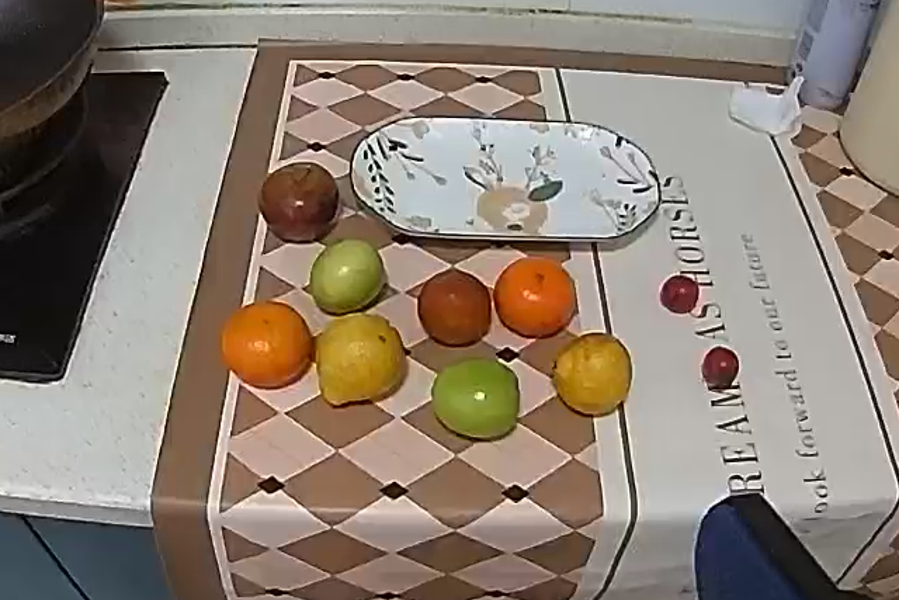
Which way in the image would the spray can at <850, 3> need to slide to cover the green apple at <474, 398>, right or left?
left

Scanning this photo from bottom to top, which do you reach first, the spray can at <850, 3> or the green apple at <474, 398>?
the green apple

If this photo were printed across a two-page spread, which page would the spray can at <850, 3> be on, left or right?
right

